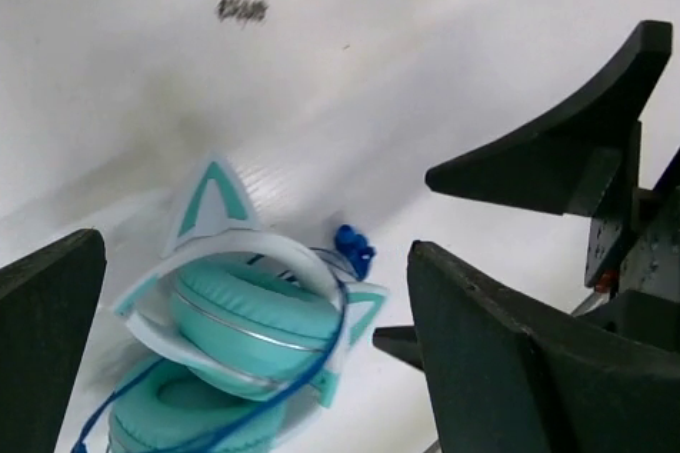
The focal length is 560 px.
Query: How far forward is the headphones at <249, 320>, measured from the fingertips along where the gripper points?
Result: 0.032 metres
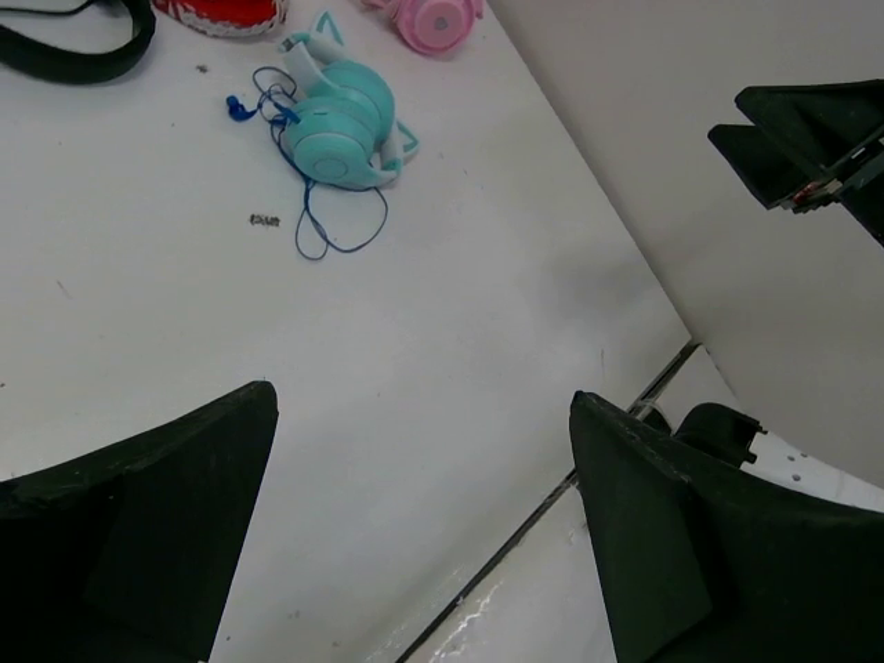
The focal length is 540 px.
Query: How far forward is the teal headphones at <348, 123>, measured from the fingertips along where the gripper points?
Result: 0.384 metres
